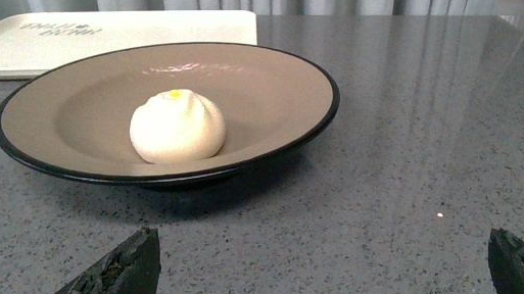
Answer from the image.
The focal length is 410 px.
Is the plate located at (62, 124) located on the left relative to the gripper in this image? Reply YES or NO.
YES

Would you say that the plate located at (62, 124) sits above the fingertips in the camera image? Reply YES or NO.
YES

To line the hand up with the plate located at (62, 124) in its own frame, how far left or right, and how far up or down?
left 16.1 centimetres / down 5.5 centimetres

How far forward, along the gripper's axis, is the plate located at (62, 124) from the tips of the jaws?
17.6 centimetres

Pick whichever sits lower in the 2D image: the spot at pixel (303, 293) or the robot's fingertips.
the spot at pixel (303, 293)

